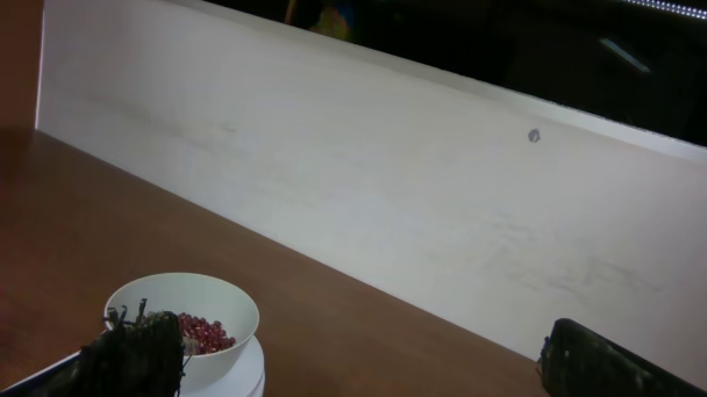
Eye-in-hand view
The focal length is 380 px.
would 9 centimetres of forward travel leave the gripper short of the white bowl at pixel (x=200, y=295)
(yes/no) Yes
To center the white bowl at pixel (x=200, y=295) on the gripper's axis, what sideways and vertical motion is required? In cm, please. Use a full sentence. To line the gripper up with the white bowl at pixel (x=200, y=295) in its own frame, it should move 16.9 centimetres to the left and 17.4 centimetres down.
